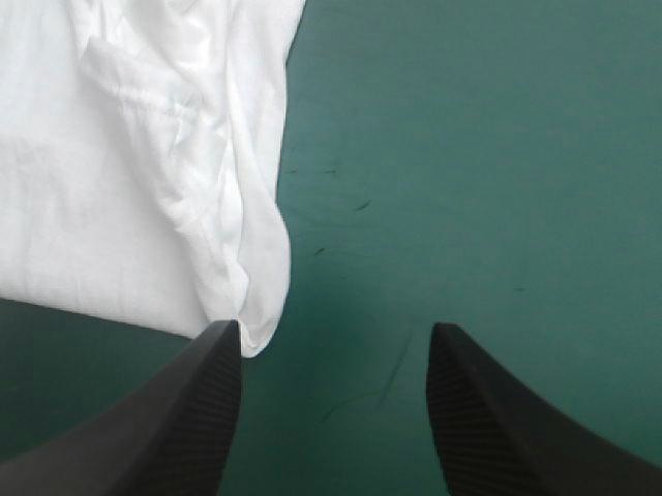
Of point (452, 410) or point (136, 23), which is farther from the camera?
point (136, 23)

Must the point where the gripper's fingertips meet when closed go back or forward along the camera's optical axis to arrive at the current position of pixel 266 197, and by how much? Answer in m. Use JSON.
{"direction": "forward", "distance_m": 0.114}

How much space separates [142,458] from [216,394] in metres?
0.033

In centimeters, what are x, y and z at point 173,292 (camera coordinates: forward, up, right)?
(24.2, -3.3, -7.4)

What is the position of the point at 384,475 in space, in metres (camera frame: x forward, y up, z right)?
(0.244, -0.119, 0.026)

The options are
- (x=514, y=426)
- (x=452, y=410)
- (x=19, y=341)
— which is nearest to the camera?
(x=514, y=426)

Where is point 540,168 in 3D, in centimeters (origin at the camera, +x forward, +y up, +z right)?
(26.5, 2.8, 10.9)

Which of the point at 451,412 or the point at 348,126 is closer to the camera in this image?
the point at 451,412

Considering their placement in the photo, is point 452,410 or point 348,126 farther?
point 348,126

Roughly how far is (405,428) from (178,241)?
0.141 metres

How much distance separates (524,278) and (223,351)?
19.6 centimetres

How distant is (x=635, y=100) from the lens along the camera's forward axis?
273 mm

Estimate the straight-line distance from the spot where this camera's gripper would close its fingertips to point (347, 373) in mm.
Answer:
131

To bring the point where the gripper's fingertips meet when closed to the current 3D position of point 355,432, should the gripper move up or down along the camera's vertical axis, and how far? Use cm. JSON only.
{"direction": "down", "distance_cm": 6.7}

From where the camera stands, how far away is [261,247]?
23.0 centimetres

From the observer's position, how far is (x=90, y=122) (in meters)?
0.245

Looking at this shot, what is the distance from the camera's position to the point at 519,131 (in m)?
0.267

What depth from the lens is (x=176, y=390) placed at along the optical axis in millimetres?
87

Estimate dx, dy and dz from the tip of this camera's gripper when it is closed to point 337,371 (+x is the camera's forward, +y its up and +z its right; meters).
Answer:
(0.124, -0.039, 0.003)

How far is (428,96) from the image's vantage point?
0.871 feet

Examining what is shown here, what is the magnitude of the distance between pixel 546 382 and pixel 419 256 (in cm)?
8.8

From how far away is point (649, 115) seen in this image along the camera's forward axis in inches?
10.73

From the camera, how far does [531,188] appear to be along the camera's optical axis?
0.264 meters

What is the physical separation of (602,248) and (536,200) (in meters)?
0.041

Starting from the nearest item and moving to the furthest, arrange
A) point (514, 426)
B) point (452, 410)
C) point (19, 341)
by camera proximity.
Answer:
1. point (514, 426)
2. point (452, 410)
3. point (19, 341)

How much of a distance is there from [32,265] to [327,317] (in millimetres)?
138

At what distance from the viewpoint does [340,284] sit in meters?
0.251
